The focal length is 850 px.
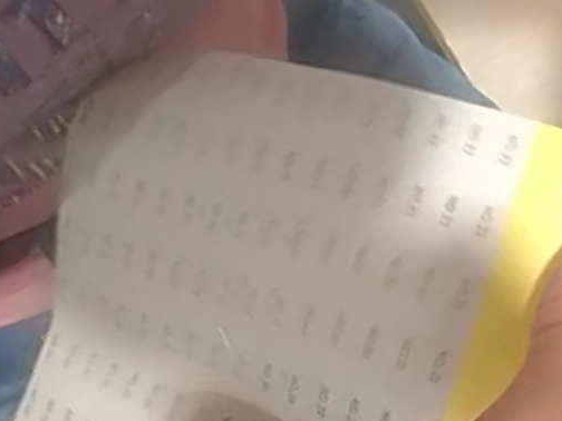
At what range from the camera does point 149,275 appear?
0.272 metres

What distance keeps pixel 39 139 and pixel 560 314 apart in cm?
17.8

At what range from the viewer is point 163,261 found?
10.61 inches

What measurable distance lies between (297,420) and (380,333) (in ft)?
0.120

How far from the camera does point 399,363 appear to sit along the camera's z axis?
22.0cm

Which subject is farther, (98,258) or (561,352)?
(98,258)

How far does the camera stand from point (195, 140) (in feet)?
0.873

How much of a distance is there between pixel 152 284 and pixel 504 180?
0.115 metres

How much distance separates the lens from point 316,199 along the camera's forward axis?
240 mm

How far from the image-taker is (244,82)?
0.865 ft

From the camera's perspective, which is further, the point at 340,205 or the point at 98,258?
the point at 98,258

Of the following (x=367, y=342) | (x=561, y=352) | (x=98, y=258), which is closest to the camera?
(x=561, y=352)

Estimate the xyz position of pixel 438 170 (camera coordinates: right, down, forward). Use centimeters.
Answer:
(4.2, -1.1, 22.5)

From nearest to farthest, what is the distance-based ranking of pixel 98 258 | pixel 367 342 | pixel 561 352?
pixel 561 352, pixel 367 342, pixel 98 258

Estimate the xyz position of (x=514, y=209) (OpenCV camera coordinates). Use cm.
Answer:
(6.0, 0.0, 21.5)

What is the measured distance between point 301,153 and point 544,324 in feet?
0.303

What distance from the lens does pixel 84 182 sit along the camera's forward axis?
0.289 m

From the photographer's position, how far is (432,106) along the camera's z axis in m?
0.229

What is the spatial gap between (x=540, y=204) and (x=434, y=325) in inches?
1.65

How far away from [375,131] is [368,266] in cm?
3.7

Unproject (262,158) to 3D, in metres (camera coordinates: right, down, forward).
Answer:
(-0.004, -0.014, 0.252)

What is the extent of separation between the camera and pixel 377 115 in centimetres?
23.6

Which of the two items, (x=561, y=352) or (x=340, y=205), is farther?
(x=340, y=205)
